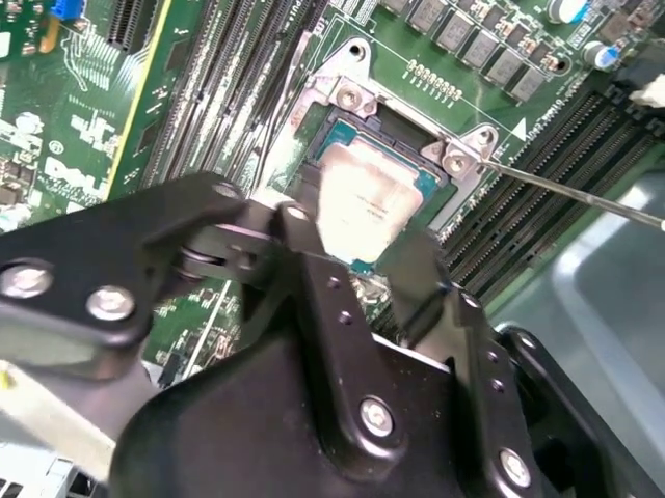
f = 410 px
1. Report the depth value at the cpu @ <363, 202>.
15.8cm
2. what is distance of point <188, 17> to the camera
11.9cm
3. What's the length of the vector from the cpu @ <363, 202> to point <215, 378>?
10.6cm
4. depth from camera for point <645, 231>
15.4cm
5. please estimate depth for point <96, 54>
13.9cm
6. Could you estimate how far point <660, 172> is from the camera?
15.7cm
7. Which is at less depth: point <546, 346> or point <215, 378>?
Point <215, 378>
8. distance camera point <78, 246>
6.8cm
